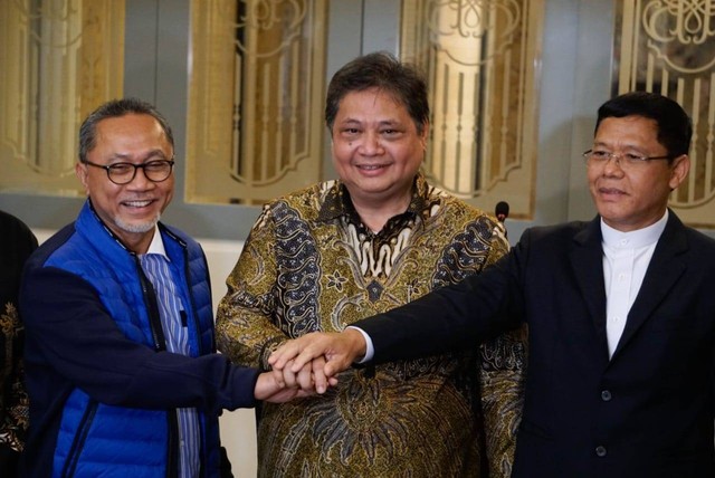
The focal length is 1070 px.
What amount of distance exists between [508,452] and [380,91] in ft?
2.85

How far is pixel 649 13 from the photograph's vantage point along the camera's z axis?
395 cm

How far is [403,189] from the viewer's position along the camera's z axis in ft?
8.18

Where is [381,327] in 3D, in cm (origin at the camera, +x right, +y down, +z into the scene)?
(5, 19, 234)

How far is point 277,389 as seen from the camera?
7.31ft

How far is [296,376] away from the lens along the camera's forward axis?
222 cm

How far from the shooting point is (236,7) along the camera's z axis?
14.0 feet

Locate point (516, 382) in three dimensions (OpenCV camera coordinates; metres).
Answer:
(0.37, 0.33, 2.45)

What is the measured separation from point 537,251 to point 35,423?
115cm

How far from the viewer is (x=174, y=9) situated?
4289 millimetres

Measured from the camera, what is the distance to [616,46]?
3.98 metres

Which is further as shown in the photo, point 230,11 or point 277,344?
point 230,11

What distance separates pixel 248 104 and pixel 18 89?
3.33 ft

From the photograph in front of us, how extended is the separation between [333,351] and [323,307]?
20cm

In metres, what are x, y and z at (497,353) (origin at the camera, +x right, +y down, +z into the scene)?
(0.33, 0.27, 2.49)

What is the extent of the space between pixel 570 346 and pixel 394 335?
1.23ft

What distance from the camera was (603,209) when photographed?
2.28 m

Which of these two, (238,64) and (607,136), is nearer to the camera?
(607,136)

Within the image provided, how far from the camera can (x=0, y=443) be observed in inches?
97.1

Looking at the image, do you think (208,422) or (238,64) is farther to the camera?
(238,64)

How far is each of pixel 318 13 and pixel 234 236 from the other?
0.95 m
